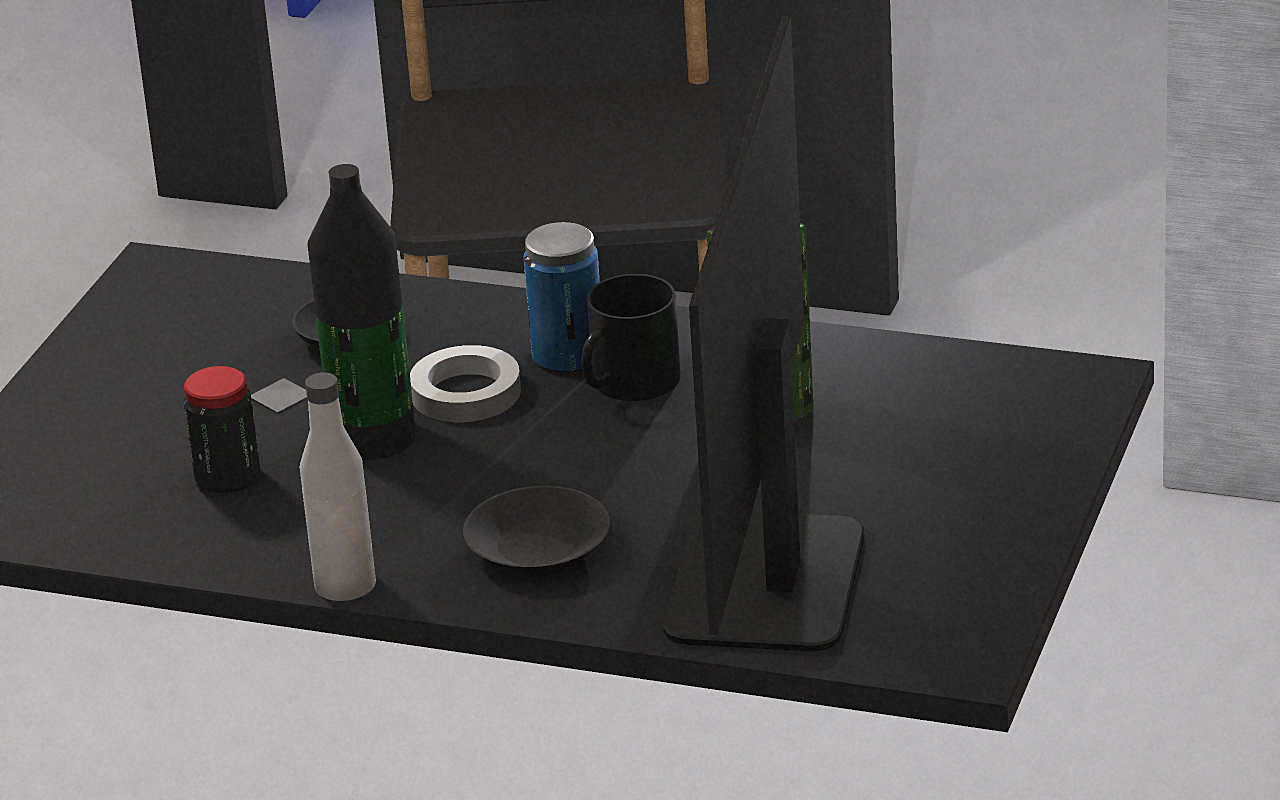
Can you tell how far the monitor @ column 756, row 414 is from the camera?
3.73 metres
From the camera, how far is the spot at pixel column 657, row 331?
4.12 metres
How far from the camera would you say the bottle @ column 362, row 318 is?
4.00 metres
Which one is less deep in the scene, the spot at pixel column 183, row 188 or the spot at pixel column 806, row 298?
The spot at pixel column 806, row 298
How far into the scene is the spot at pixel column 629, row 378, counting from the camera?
4.14 metres
